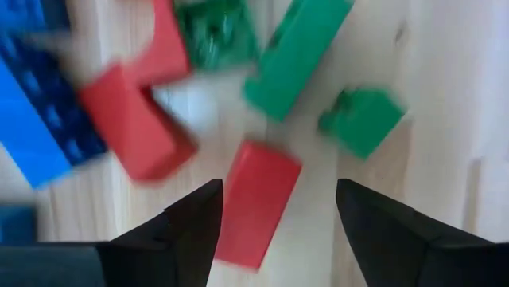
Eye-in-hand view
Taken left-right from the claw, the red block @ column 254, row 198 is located 1.1 centimeters to the left.
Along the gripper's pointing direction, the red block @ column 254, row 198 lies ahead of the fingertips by 0.8 centimeters.
